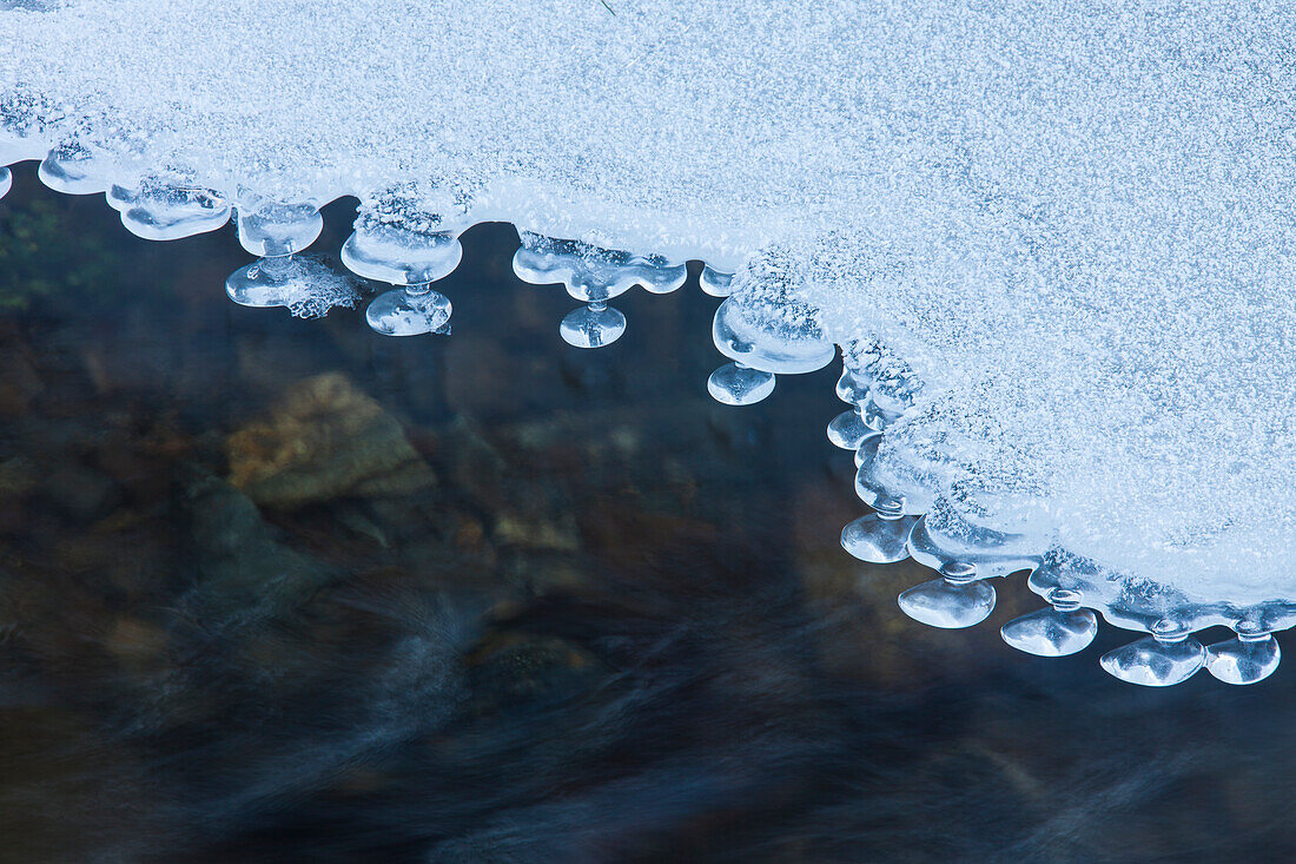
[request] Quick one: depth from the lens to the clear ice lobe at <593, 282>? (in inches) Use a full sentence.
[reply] The camera sees the clear ice lobe at <593, 282> at a depth of 38.2 inches.
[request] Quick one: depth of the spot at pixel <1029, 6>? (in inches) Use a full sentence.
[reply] The camera sees the spot at pixel <1029, 6> at a depth of 42.7 inches.
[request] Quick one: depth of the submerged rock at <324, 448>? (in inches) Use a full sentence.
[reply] The camera sees the submerged rock at <324, 448> at a depth of 36.5 inches.
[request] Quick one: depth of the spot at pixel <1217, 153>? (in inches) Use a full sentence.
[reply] The camera sees the spot at pixel <1217, 153> at a depth of 39.2 inches.
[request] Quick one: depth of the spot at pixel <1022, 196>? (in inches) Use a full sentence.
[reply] The camera sees the spot at pixel <1022, 196> at a depth of 38.4 inches.
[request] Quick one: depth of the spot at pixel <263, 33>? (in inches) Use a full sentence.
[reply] The camera sees the spot at pixel <263, 33> at a depth of 42.1 inches.
